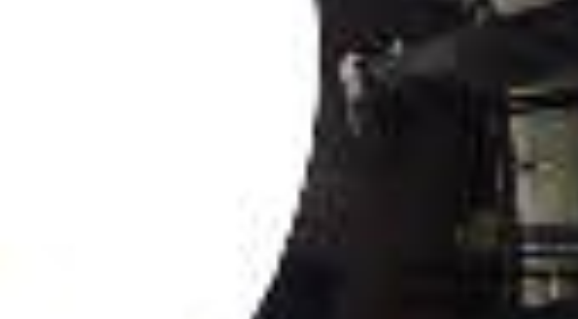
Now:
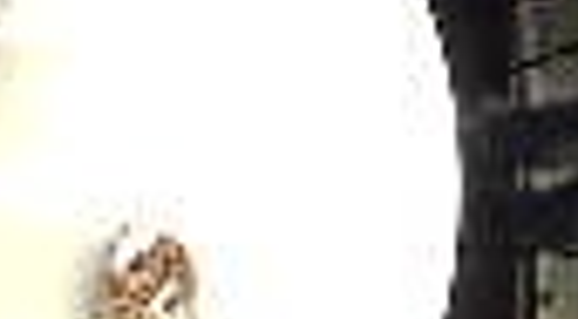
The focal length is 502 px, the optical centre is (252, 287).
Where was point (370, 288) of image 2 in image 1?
[183, 105]
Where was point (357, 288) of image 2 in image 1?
[162, 106]
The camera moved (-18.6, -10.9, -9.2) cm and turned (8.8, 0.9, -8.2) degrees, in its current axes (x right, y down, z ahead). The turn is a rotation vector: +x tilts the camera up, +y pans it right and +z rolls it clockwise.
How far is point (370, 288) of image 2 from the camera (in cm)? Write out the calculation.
In image 1: (183, 105)
Lens distortion: too large to triangulate
Depth ~ 56.6 cm
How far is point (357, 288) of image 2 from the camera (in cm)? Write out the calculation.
In image 1: (162, 106)
Lens distortion: too large to triangulate
Depth ~ 55.5 cm
